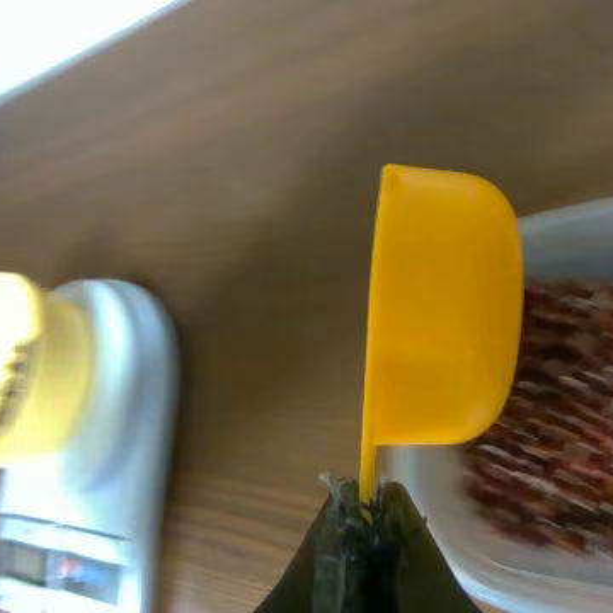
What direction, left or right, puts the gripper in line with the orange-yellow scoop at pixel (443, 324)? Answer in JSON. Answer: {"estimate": "right"}
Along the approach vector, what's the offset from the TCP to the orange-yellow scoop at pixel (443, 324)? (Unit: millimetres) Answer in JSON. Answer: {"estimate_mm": 18}
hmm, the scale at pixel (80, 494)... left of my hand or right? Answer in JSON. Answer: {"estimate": "left"}
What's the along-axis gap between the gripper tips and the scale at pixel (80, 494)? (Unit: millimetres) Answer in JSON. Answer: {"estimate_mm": 186}
